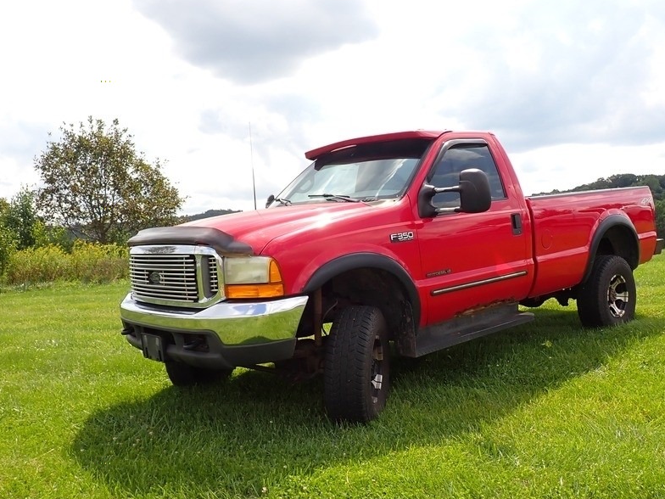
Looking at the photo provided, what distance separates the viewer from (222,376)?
531 cm

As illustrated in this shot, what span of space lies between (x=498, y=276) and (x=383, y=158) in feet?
4.40

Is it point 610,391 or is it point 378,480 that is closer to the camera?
point 378,480

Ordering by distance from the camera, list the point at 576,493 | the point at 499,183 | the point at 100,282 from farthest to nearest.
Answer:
the point at 100,282
the point at 499,183
the point at 576,493

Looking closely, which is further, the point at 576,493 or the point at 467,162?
the point at 467,162

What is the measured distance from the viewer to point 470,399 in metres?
4.31

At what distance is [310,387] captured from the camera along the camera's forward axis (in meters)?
4.96

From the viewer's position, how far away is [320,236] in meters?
3.83

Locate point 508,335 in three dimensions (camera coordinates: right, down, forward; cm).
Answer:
(182, 89, 626)

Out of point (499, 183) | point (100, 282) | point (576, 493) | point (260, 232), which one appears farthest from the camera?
point (100, 282)

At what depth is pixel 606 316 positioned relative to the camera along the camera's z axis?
6.10 meters

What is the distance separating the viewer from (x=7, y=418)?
458 cm

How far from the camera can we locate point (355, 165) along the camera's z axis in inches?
202

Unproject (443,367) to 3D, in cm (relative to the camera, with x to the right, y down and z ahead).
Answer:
(95, 102, 524)

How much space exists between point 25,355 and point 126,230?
72.2 ft

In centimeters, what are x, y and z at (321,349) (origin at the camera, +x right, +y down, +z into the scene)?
(-7, 67, 415)

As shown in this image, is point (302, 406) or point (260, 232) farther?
point (302, 406)

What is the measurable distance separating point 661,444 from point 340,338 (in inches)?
75.1

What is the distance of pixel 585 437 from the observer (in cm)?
347

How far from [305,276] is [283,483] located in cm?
117

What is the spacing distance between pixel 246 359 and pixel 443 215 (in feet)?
6.10

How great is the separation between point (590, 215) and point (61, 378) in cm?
520

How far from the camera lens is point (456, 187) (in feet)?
14.0
